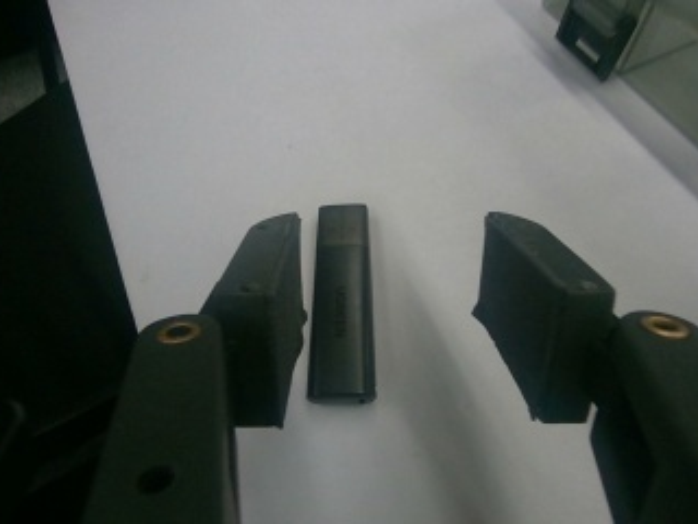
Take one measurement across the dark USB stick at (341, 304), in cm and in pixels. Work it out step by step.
Physical size ≈ 1.7 cm
Opposite edges: (313, 304), (371, 304)
Size in the image = 371 − 313 = 58 px
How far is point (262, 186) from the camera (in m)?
0.167
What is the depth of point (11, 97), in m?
1.153
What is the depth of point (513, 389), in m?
0.127
